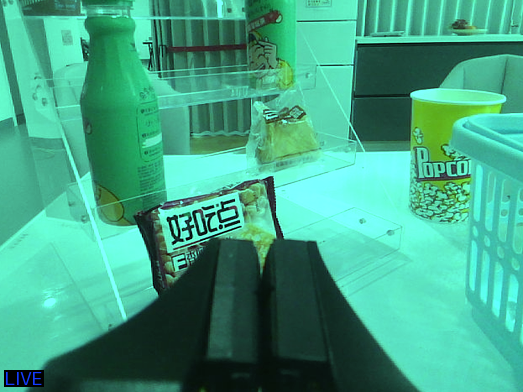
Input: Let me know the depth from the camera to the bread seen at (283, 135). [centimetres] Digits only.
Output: 47.6
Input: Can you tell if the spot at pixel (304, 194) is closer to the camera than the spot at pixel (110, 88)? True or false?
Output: false
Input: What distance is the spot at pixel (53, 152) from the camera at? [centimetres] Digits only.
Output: 41.0
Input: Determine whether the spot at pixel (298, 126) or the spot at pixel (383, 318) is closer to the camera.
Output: spot at pixel (383, 318)
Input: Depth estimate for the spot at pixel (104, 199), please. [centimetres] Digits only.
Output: 37.2
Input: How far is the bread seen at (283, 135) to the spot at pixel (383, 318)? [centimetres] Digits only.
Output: 22.1
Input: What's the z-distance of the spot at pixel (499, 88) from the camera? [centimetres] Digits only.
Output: 151.9
